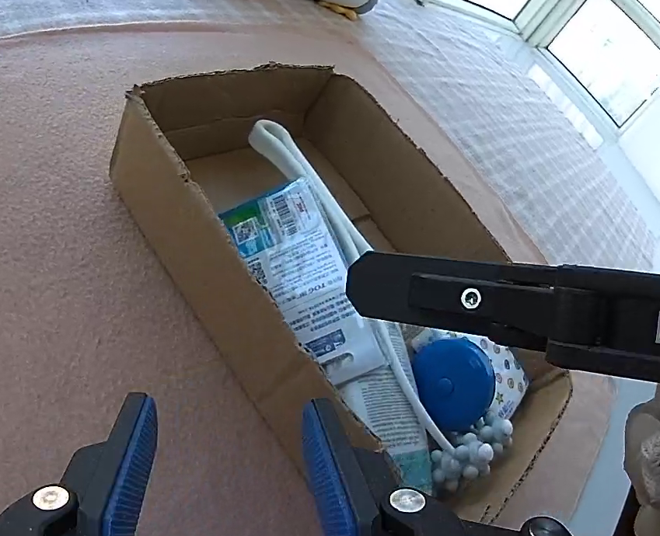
Of pixel (588,237) and pixel (164,286), the camera is farther from pixel (588,237).
The z-distance from the camera to pixel (490,5) is 117.1 centimeters.
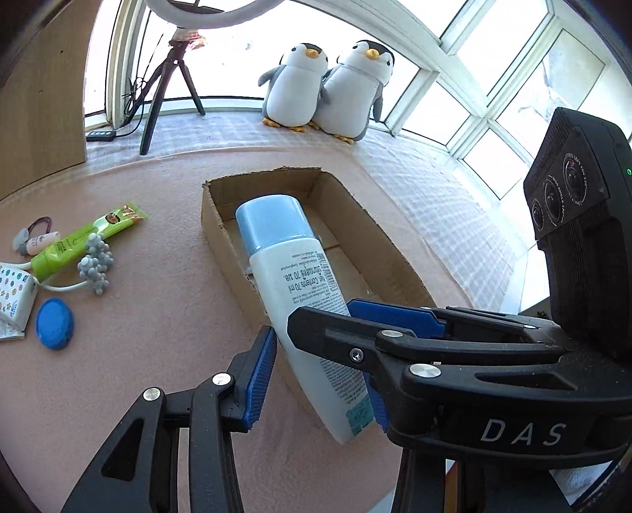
Of pixel (277,303) and pixel (409,197), the camera is farther from pixel (409,197).
The z-distance from the camera to pixel (157,133) is 32.1 centimeters.
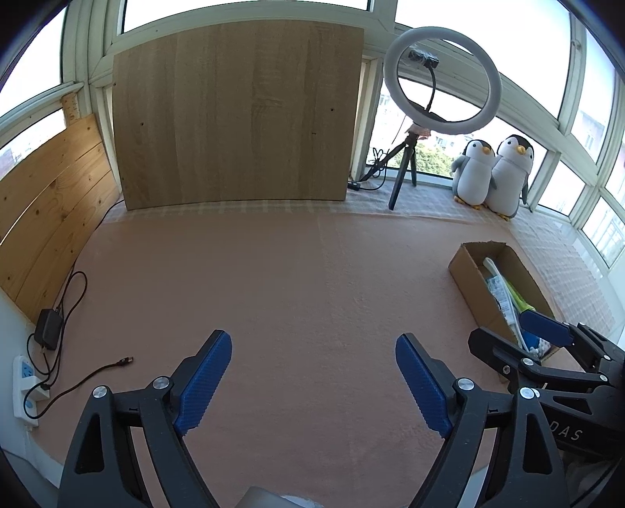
Of pixel (430,407) and pixel (417,155), the camera is farther from pixel (417,155).
The z-distance from the camera to pixel (304,210) is 50.1 centimeters.
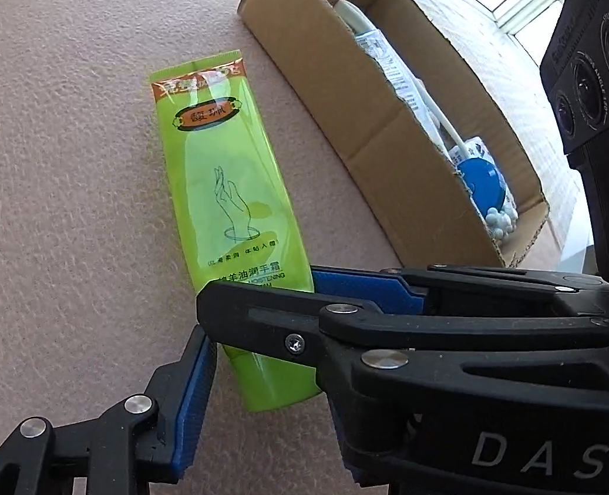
Of pixel (302,493) and pixel (228,343), the camera is farther from pixel (302,493).
The z-distance from the camera to pixel (296,294) is 9.2 centimeters.
